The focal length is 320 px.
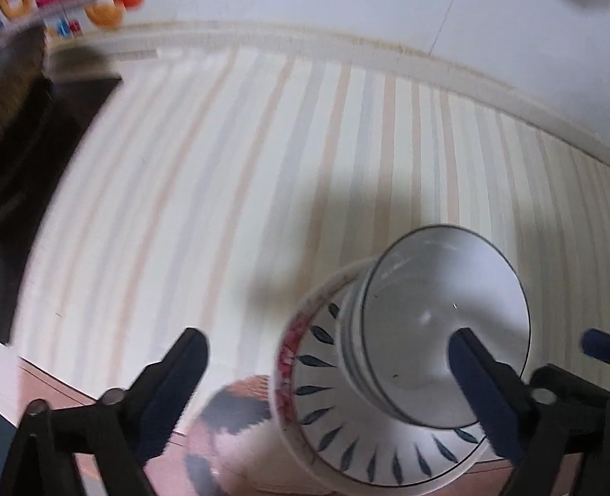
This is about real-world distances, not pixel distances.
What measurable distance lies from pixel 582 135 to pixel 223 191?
1.914 ft

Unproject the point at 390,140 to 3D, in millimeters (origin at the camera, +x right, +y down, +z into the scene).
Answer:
(101, -127, 349)

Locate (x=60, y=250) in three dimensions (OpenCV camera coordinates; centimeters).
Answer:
(-27.9, 0.5, 28.0)

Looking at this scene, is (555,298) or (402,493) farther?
(555,298)

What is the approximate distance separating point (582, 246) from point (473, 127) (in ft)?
0.778

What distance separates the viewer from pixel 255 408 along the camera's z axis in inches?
9.50

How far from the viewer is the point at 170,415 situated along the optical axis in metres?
0.078

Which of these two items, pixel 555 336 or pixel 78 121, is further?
pixel 78 121

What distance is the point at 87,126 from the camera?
0.341m

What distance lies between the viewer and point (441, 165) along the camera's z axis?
0.341 meters

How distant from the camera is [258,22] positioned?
36.1cm

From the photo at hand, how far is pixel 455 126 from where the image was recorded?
36.7 centimetres

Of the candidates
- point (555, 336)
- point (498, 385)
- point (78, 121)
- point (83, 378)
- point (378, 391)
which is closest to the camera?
point (498, 385)

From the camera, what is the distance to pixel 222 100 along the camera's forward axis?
360mm

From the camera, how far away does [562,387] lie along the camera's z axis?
8.5cm

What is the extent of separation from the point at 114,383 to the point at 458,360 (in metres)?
0.289

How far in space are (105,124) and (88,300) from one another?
0.241 m

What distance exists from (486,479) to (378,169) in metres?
0.361

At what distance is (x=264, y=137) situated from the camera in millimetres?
341

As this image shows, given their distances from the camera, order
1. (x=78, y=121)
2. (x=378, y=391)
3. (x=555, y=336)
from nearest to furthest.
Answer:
(x=378, y=391) → (x=555, y=336) → (x=78, y=121)

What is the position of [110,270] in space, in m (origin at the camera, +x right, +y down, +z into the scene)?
(-0.199, 0.023, 0.277)

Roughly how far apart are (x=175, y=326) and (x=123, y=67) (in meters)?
0.419

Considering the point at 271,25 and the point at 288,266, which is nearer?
the point at 288,266
